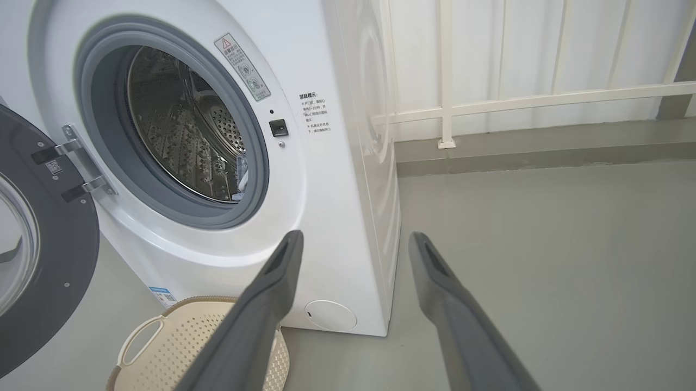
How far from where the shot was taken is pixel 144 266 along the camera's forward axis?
0.573m

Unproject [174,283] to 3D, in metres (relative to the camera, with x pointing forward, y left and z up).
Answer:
(0.579, 0.377, -0.196)

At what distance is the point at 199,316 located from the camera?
0.561 meters

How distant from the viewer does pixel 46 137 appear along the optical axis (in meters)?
0.405

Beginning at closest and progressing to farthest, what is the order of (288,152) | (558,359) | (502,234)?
(288,152) → (558,359) → (502,234)

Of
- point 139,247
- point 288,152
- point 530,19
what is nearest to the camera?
point 288,152

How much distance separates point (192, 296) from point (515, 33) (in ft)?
4.003

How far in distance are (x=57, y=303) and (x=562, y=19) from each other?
1.446 metres

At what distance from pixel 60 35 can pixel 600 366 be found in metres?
0.942

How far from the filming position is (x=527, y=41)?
0.877m

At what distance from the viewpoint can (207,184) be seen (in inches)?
23.26

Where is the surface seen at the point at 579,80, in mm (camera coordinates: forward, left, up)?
(911, -819, 399)

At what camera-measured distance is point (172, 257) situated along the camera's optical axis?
1.716 ft

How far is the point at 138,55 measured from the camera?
0.417 meters

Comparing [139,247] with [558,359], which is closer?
[558,359]

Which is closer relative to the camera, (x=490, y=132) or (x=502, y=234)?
(x=502, y=234)

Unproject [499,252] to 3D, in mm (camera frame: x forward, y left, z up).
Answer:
(675, -388, -149)

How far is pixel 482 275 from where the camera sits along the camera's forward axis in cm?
62.3

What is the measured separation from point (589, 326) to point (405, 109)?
817 millimetres

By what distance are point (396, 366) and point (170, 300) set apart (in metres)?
0.537

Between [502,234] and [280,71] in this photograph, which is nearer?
[280,71]

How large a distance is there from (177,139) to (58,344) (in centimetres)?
67.3

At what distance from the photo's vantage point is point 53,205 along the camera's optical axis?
402 millimetres
